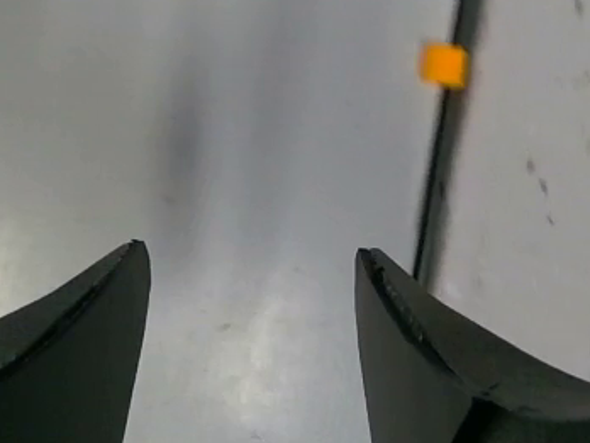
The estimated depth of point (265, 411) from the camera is 0.291 m.
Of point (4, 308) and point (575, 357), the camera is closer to point (4, 308).
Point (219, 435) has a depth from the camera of 0.287 m.
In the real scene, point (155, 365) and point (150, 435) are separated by 0.029 m, point to point.
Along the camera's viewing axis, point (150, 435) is 0.279 m out.
